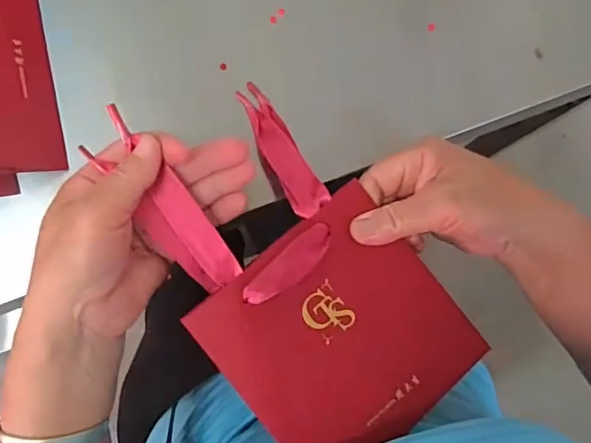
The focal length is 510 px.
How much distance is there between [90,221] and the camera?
0.25 meters

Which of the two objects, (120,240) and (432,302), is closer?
(120,240)

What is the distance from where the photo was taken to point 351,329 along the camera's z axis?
308mm

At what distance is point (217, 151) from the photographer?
0.953 feet

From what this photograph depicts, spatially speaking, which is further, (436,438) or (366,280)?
(366,280)

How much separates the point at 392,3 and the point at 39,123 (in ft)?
1.12

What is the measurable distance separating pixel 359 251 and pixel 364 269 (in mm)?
11

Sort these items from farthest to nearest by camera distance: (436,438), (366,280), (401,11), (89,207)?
(401,11) > (366,280) > (436,438) > (89,207)

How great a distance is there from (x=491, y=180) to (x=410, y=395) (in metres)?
0.14

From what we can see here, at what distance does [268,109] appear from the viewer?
1.165 ft

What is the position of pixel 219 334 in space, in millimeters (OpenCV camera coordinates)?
(-43, 64, 284)

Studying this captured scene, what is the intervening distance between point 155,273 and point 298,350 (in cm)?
9.4

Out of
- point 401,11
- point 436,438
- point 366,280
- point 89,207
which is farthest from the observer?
point 401,11

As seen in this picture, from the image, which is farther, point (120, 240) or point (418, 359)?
point (418, 359)

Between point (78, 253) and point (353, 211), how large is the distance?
0.16 meters

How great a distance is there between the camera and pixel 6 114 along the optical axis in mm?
318

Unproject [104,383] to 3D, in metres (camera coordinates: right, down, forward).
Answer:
(-0.107, 0.091, 0.276)

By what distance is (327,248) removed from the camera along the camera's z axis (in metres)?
0.31

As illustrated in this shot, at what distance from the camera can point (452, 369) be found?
32.2 cm

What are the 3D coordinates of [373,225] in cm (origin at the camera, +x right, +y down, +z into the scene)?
(4.6, 0.3, 31.3)

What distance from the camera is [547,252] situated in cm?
32.2

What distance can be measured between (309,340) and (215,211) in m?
0.09

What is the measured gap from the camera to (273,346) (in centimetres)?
29.0
